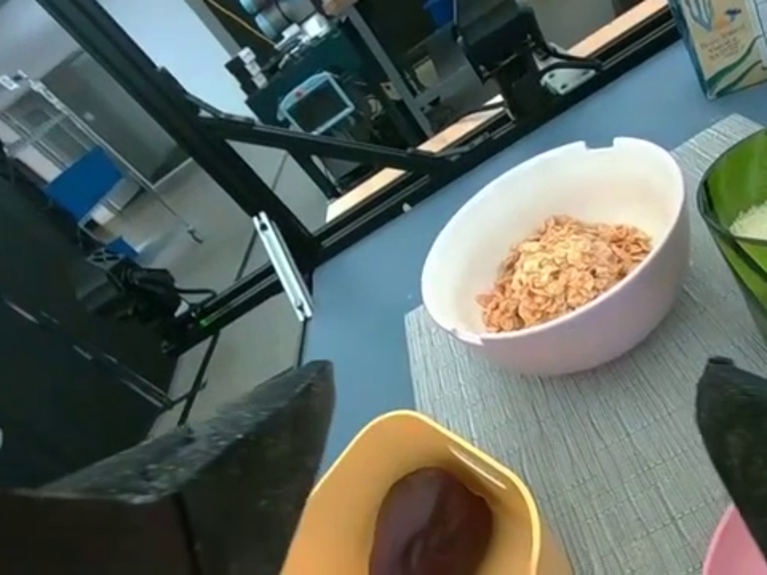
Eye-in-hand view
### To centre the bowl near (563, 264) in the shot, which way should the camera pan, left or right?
right

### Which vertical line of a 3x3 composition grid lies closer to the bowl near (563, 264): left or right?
right

